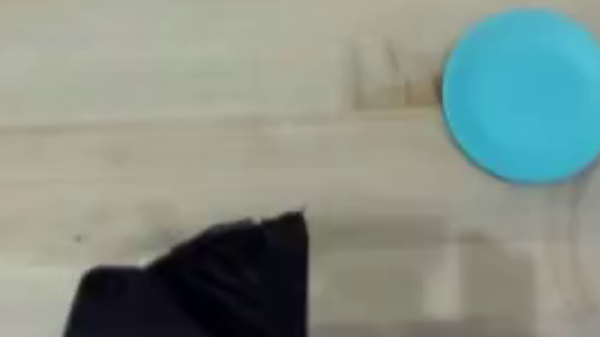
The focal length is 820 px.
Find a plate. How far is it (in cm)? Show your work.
Position in the image: (531, 79)
Edge pixels: (530, 10), (530, 183)
Span in the image = 183 − 10 = 173 px
Actual span ≈ 11.5 cm
Depth = focal length × actual span / span in the image = 820 × 11.5 / 173 = 54.5 cm
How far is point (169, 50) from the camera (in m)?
0.534
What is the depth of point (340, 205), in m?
0.525
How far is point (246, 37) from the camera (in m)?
0.537
